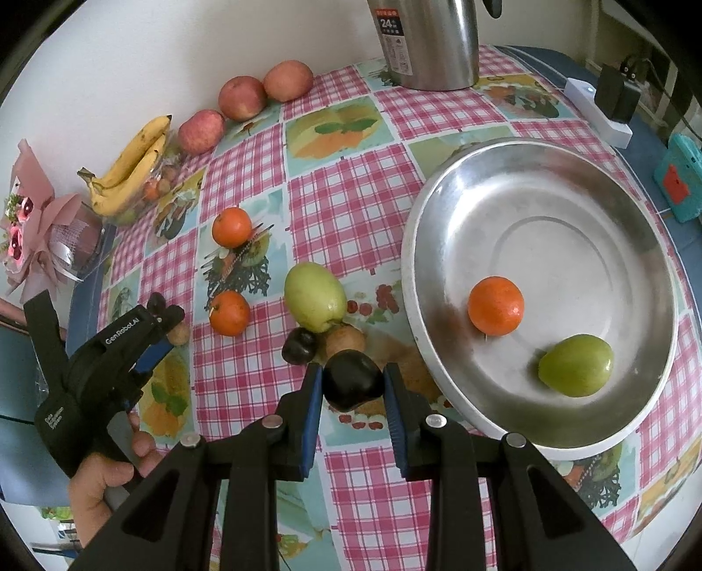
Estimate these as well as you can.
Along the camera's viewing axis, the big round silver metal plate at [571, 211] is 16.1 cm out.
In terms of distance to the camera, between the spot at [230, 250] and the small brown fruit at [345, 341] the larger belongs to the spot at [230, 250].
The spot at [243, 197] lies at roughly 26.7 cm from the camera.
A string stretched from the big round silver metal plate at [571, 211] to the small brown fruit at [345, 341] would measure 21.6 cm.
From where the picture was taken, the bigger pale green fruit at [315, 297] is about 16.7 cm away.
Looking through the camera, the spot at [533, 183] is about 17.4 cm away.
